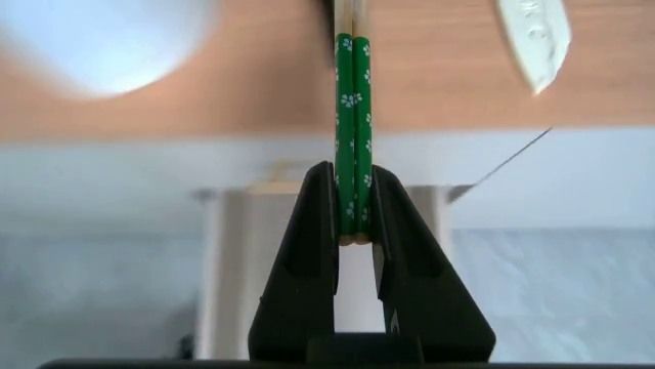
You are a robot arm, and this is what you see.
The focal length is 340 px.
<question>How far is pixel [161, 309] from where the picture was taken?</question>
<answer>98.6 cm</answer>
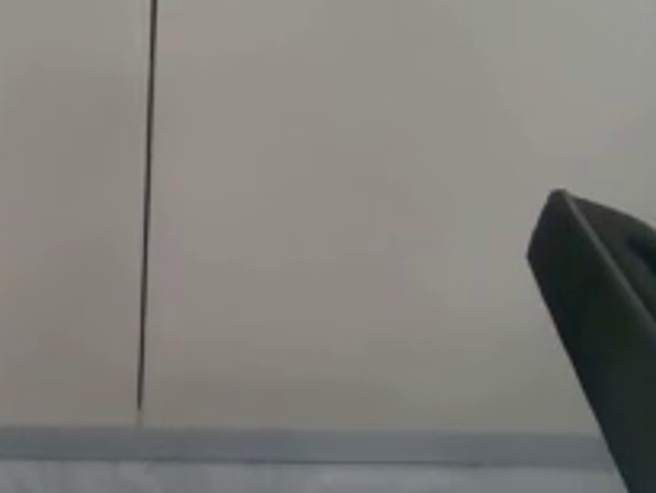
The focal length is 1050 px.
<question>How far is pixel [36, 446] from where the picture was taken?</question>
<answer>83.6 cm</answer>
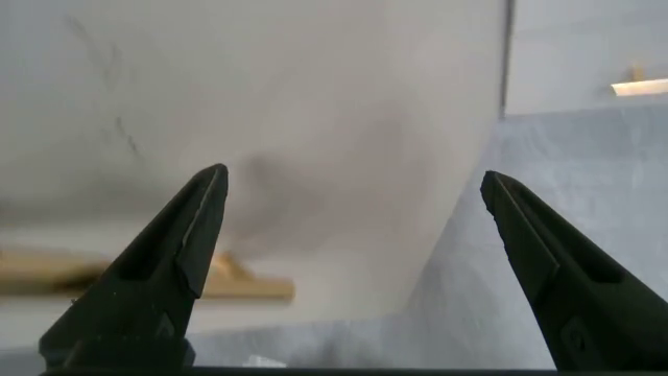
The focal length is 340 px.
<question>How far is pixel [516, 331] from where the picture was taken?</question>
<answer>60.4 cm</answer>
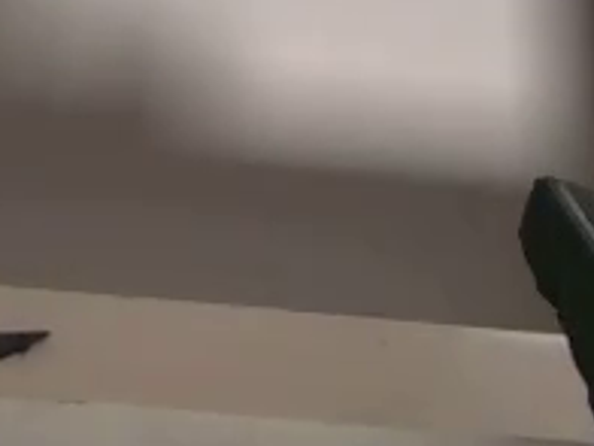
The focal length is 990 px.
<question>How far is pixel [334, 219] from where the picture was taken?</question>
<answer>33.1 cm</answer>
